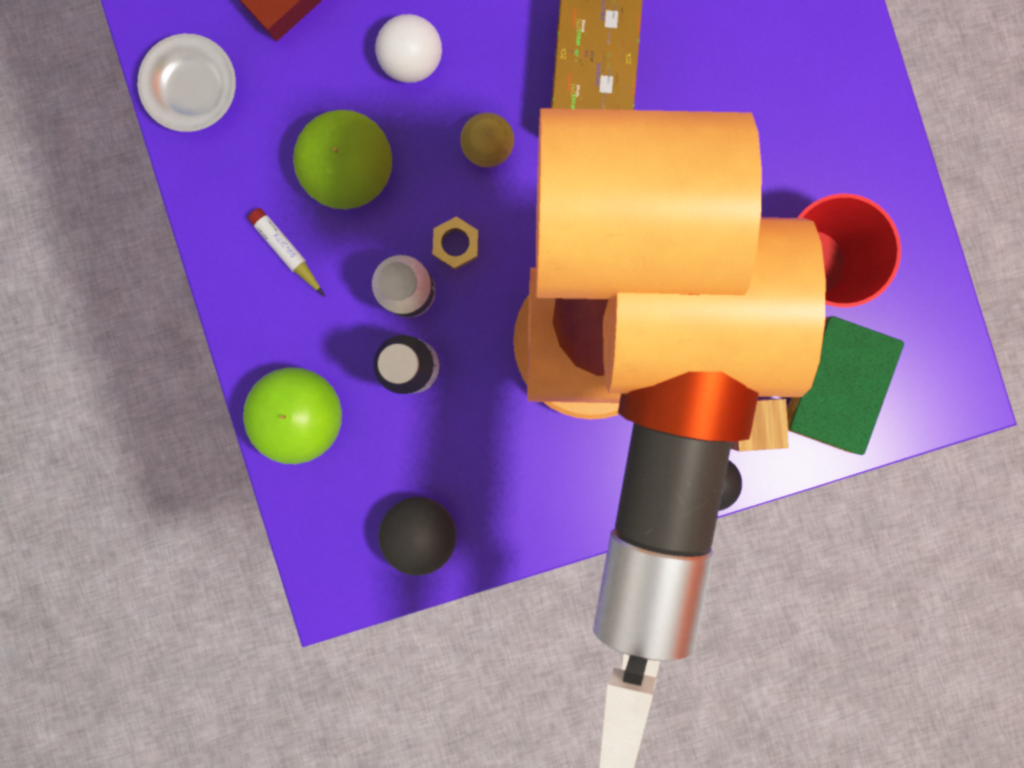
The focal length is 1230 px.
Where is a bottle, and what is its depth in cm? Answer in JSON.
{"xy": [403, 286], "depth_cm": 97.6}
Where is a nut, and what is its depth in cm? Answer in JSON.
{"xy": [449, 228], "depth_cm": 106.2}
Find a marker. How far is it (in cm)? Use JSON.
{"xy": [283, 247], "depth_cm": 106.7}
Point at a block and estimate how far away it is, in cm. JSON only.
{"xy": [767, 428], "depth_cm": 104.1}
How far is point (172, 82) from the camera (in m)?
1.078
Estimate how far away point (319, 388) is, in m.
1.023
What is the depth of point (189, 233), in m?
1.083
